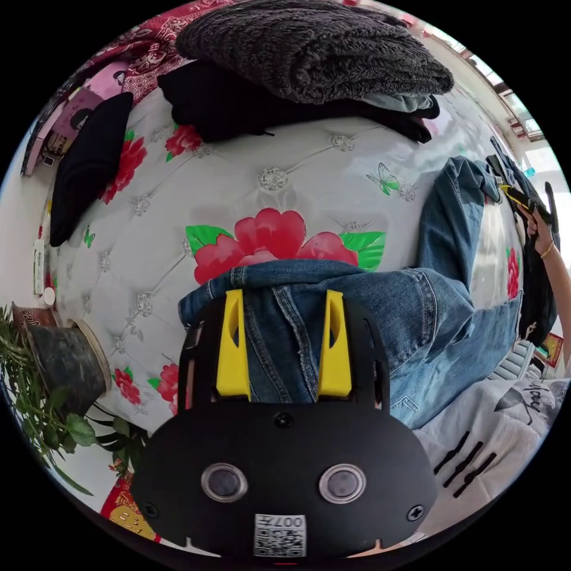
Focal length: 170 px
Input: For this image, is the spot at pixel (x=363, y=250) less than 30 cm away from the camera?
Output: yes
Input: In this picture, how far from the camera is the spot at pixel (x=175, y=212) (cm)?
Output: Close to 16.2 cm.
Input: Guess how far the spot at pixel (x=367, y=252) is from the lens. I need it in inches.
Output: Approximately 6.9 in.
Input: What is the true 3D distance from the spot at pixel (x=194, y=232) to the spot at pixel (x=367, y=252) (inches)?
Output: Best guess: 7.8 in.
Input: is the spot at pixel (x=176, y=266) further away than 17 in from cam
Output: no
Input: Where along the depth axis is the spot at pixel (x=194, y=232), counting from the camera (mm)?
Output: Roughly 166 mm.
